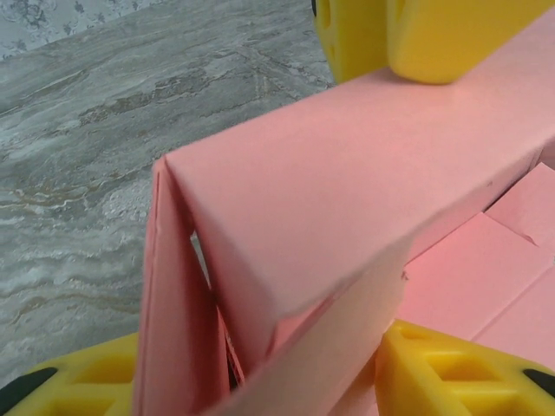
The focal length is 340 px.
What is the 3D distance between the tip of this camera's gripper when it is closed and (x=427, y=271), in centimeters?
8.6

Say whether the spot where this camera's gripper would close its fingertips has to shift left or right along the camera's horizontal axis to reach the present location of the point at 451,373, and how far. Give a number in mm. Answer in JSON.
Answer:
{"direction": "right", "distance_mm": 34}

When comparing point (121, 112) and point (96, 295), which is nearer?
point (96, 295)

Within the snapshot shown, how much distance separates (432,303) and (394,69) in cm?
10.3

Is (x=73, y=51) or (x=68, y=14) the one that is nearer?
(x=73, y=51)

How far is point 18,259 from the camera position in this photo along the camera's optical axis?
173 millimetres

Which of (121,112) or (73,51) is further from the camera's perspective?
(73,51)

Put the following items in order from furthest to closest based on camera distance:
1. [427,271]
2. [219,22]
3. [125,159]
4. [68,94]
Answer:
[219,22] > [68,94] > [125,159] > [427,271]

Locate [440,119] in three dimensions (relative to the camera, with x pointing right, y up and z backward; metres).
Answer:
(0.030, 0.017, -0.064)

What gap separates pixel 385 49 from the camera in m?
0.105

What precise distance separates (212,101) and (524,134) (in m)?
0.254

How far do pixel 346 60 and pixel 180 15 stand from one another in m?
0.445

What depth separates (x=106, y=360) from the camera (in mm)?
70

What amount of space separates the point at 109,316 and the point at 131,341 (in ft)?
0.287

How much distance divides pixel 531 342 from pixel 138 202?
7.87 inches

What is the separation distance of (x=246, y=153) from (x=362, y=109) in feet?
0.085

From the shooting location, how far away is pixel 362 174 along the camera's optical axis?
0.054 metres

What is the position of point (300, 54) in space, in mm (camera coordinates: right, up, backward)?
(19, 156, -343)

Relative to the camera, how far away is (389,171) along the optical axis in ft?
0.177

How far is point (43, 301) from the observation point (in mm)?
155

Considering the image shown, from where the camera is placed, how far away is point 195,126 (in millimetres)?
255

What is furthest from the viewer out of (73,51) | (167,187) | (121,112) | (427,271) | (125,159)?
(73,51)

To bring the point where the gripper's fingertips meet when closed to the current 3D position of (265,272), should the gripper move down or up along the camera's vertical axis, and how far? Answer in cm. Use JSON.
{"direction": "up", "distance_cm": 2.7}

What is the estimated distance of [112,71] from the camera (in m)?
0.335

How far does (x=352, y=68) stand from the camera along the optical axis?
4.09 inches

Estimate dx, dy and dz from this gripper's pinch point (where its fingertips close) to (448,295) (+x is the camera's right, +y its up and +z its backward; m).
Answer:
(0.068, -0.001, -0.048)

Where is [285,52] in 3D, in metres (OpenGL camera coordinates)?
(0.004, 0.161, -0.349)
